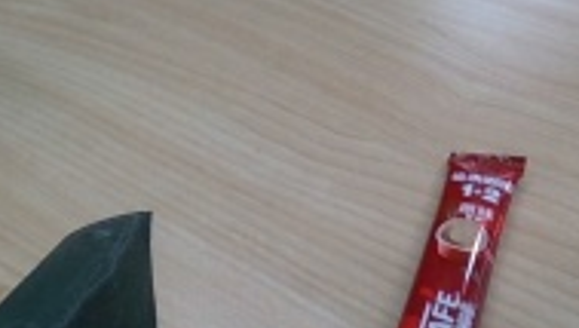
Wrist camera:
<question>Along the viewing direction, how far away is the table at [317, 16] (centimetres)? Format: JSON</question>
<answer>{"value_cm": 33.8}</answer>
